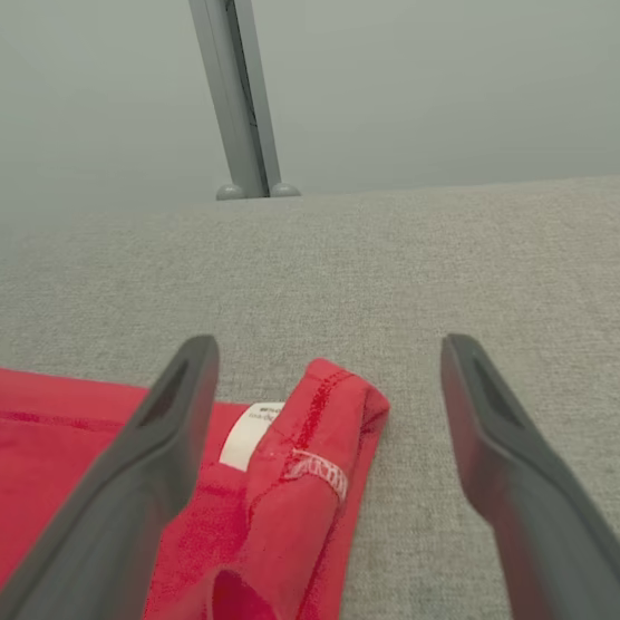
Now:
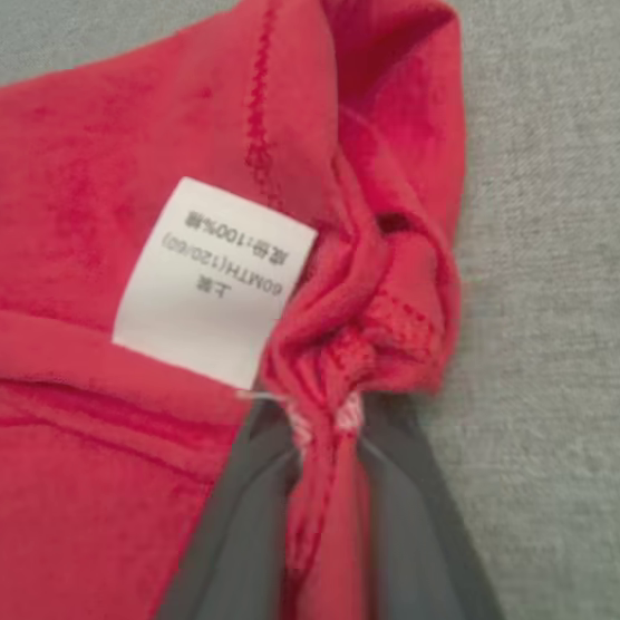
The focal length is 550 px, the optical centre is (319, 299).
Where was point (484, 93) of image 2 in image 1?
[401, 475]
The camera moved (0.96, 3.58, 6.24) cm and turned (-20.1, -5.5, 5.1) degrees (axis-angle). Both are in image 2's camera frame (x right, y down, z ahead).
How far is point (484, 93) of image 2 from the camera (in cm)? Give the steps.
Same point in image 1: (401, 475)
Lens distortion: small
With the camera's turn undone = (401, 475) rotated by (20.1, 5.5, -5.1) degrees = (458, 268)
Shift in y = 268 - 93 = 175 px
Pixels from centre = 268 - 299 = -31 px
Depth = (focal length × move down - pixels from centre × move ahead) / shift = (550 × 3.58 - (-31) × 6.24) / 175 = (1969 - (-193.44)) / 175 = 2162.44 / 175 = 12.4 cm
